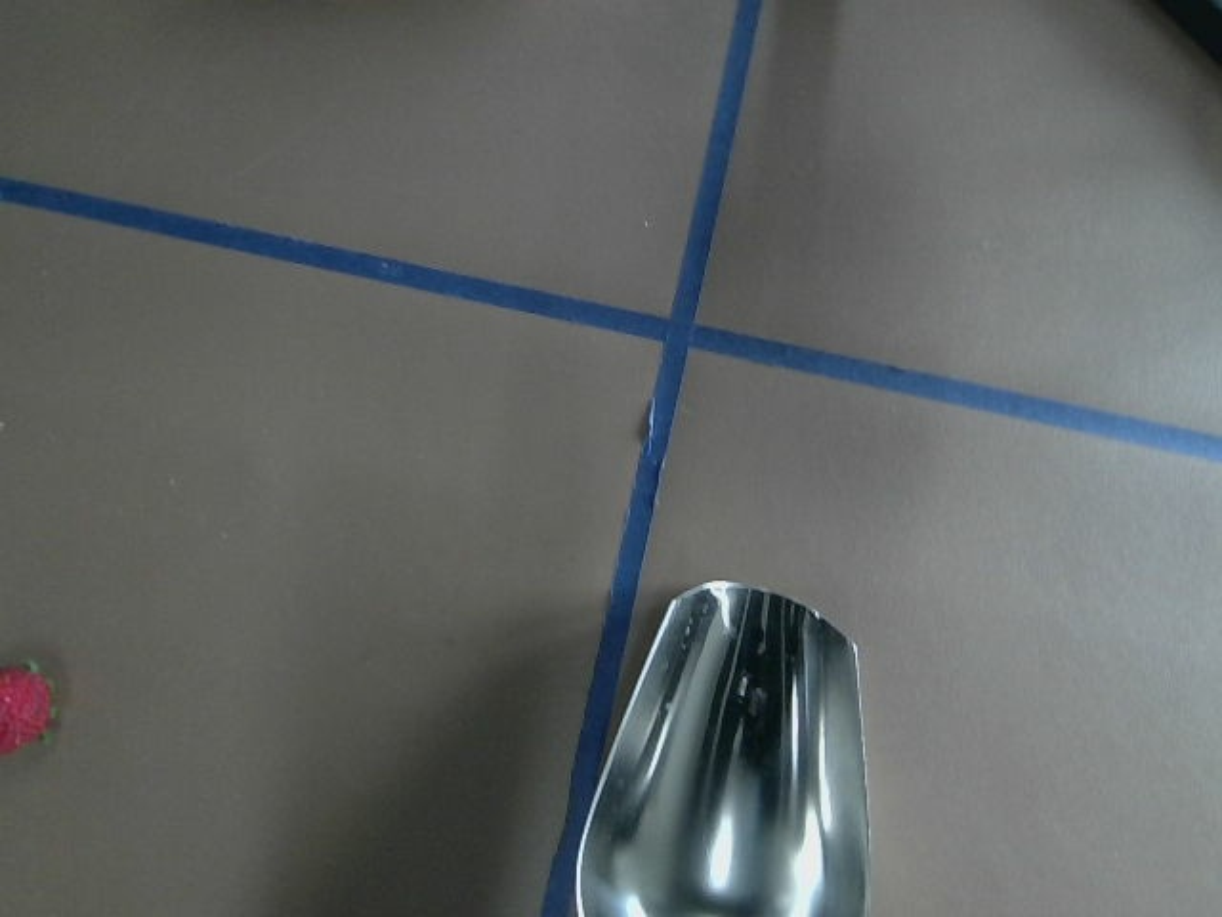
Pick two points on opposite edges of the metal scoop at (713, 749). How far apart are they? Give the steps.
Physical size: about 9.3 cm
Edges: (611, 749), (862, 749)
Size in the image = 862 - 611 = 251 px
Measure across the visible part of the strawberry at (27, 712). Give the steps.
Physical size: about 2.9 cm
Edges: (27, 663), (27, 742)
Size in the image = 742 - 663 = 79 px
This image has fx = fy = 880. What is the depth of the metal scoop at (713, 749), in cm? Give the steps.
Distance = focal length * physical size / size in the image = 880 * 9.3 / 251 = 32.6 cm
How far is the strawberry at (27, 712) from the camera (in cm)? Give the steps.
Distance = focal length * physical size / size in the image = 880 * 2.9 / 79 = 32.3 cm
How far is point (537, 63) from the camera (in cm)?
37.3
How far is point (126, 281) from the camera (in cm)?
35.9
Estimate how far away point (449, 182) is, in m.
0.37
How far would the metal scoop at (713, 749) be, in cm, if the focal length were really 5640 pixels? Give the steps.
Distance = focal length * physical size / size in the image = 5640 * 9.3 / 251 = 209.0 cm
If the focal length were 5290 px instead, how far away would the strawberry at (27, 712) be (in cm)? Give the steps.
Distance = focal length * physical size / size in the image = 5290 * 2.9 / 79 = 194.2 cm
